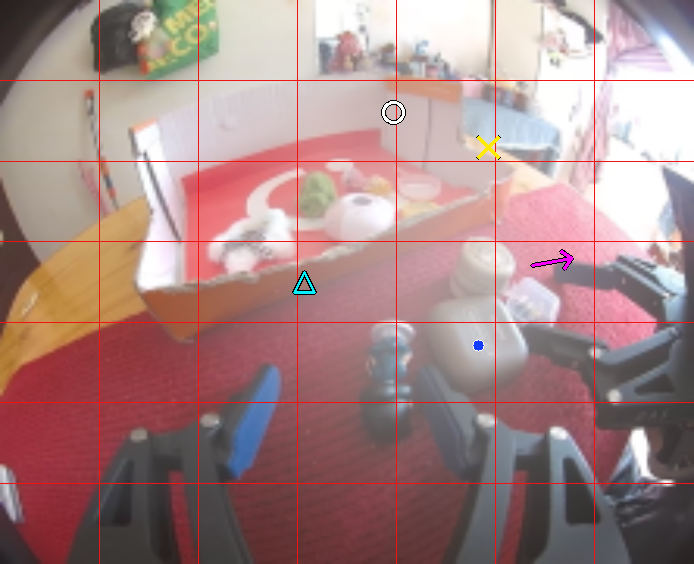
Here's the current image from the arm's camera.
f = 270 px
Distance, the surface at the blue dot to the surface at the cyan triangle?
94mm.

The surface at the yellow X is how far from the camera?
407mm.

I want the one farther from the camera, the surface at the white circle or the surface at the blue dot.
The surface at the white circle.

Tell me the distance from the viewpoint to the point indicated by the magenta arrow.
181mm.

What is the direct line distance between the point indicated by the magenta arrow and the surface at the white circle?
265mm.

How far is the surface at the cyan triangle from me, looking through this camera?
143mm.

